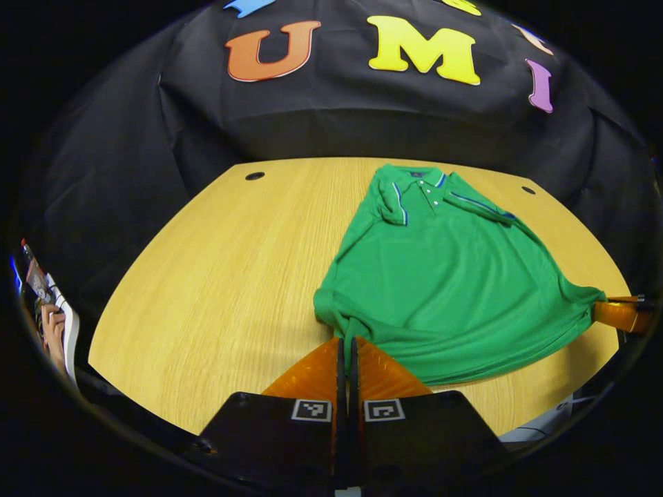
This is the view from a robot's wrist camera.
1. Let me know the depth of the surface at (440, 236). Use cm.
30.3 centimeters.
2. What depth does the camera see the surface at (235, 124) at, in cm?
53.3 centimeters.
3. Give me the depth of the surface at (223, 279). Use cm.
27.1 centimeters.
4. Which is farther away in this picture, the surface at (495, 292) or the surface at (305, 396)?
The surface at (495, 292).
5. is the surface at (375, 267) more distant from the lens than the surface at (313, 193)
True or false?
False.
6. Estimate the real-world distance between the surface at (313, 193) and the surface at (235, 124). Use cm.
41.6 centimeters.
